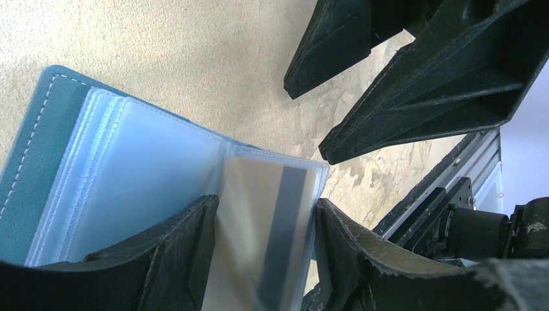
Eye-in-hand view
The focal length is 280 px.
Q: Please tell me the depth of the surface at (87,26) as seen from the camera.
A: Roughly 11.7 cm from the viewpoint.
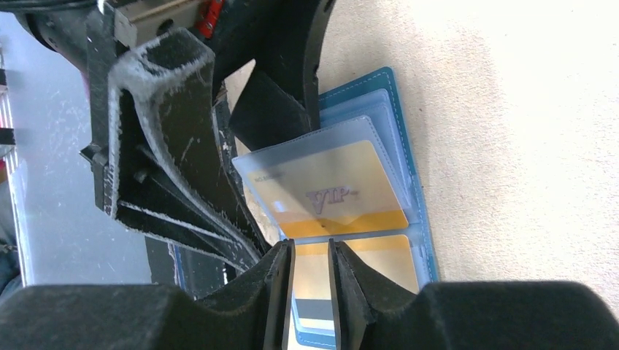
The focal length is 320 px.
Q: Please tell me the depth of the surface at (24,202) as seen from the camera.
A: Roughly 55.7 cm from the viewpoint.
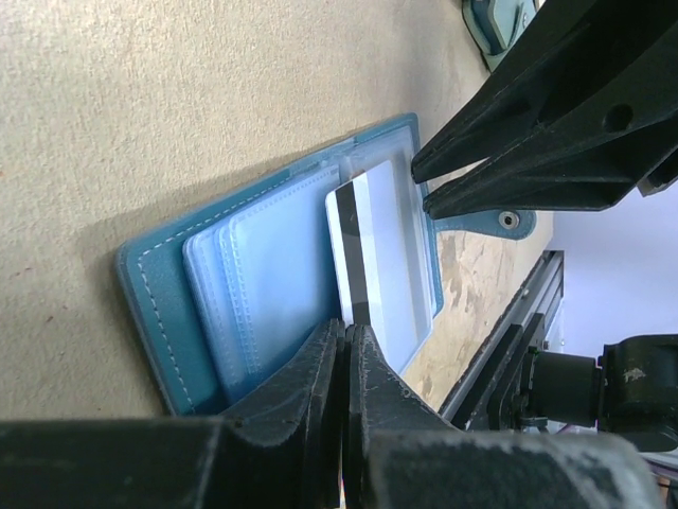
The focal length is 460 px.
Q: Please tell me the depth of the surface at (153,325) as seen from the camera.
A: Roughly 9.6 cm from the viewpoint.
